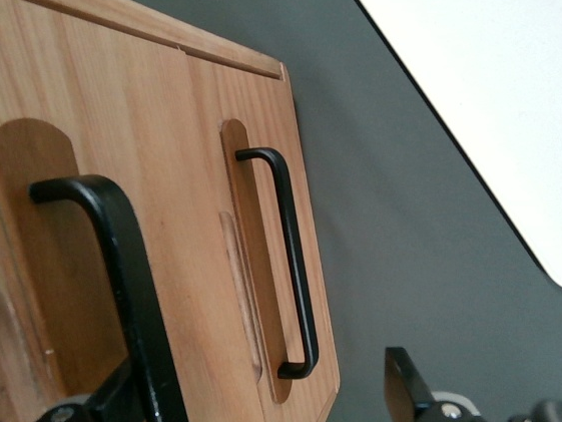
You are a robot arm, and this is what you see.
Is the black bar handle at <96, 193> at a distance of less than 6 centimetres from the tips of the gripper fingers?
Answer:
nope
